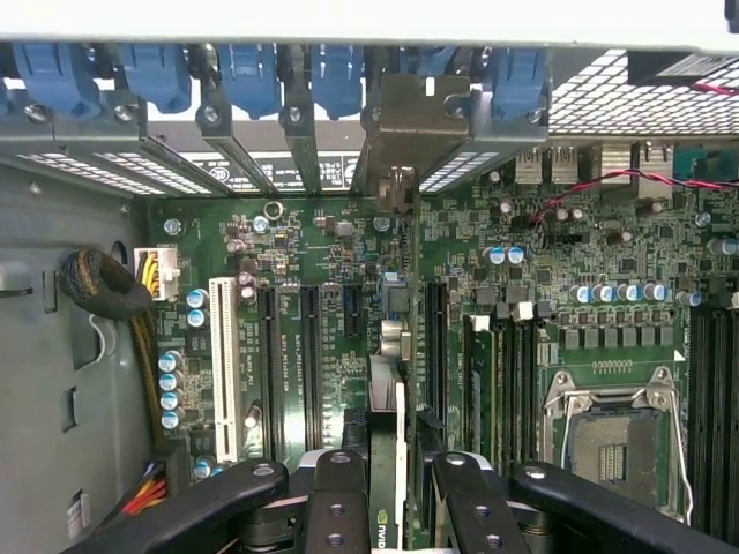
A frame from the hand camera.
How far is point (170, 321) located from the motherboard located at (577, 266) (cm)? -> 21 centimetres.
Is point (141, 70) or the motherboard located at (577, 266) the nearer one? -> Point (141, 70).
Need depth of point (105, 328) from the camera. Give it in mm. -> 180 millimetres.
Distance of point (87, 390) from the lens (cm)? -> 17 centimetres.
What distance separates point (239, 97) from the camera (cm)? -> 10 centimetres.
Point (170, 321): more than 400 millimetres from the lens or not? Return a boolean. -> False
